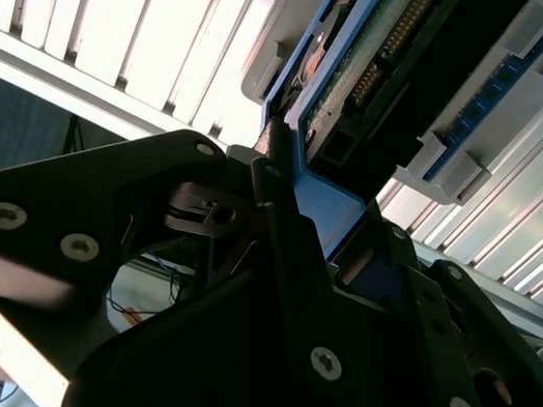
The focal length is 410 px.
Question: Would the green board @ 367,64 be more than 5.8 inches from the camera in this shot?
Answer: No.

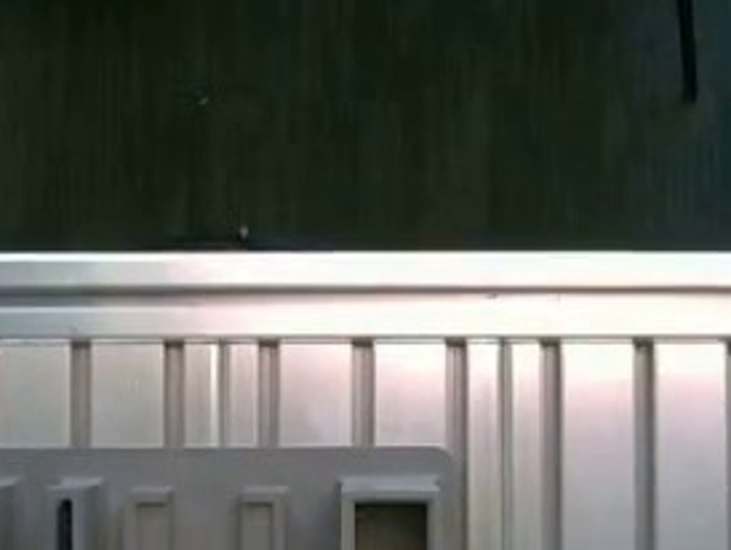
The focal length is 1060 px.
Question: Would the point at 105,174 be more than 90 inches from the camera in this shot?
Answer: No.

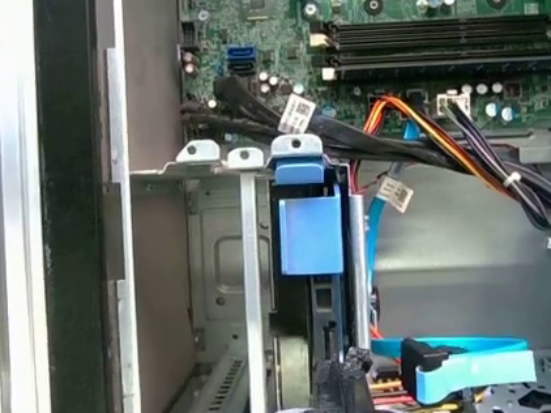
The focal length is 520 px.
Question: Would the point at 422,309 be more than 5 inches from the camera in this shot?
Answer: Yes.

